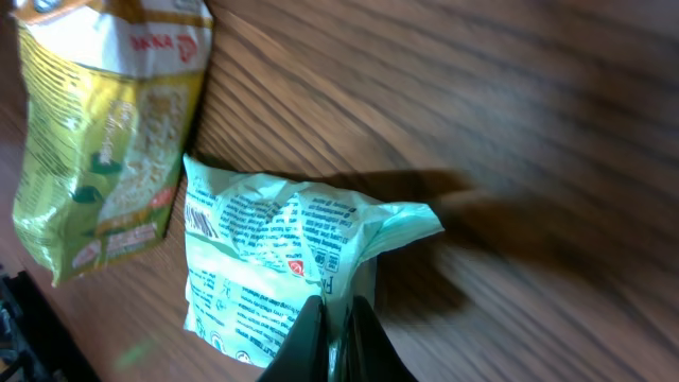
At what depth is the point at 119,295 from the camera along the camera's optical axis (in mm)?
253

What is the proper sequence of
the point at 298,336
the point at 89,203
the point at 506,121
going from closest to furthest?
1. the point at 298,336
2. the point at 506,121
3. the point at 89,203

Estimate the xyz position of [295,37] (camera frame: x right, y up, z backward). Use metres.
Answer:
(-0.014, 0.052, -0.118)

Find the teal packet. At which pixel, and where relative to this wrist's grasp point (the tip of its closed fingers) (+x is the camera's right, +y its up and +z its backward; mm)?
(265, 264), offset (-24, 9, -21)

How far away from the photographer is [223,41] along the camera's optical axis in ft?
0.447

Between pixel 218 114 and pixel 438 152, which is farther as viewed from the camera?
pixel 218 114

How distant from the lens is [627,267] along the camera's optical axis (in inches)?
3.29

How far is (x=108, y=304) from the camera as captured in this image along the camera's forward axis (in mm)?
268

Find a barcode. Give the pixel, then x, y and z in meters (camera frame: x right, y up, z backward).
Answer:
(198,221), at (-0.054, -0.012, -0.134)

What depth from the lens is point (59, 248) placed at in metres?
0.140

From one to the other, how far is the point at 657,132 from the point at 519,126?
0.027m

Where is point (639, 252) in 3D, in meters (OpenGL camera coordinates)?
(0.073, -0.015, -0.082)

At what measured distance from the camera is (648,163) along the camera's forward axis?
7.7 centimetres

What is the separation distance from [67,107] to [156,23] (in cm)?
4.0

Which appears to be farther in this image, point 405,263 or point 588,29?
point 405,263

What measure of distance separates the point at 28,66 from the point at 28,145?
0.098 feet

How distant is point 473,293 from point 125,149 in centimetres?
13.0

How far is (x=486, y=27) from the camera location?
8.7cm

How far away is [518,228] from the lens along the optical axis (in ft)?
0.311
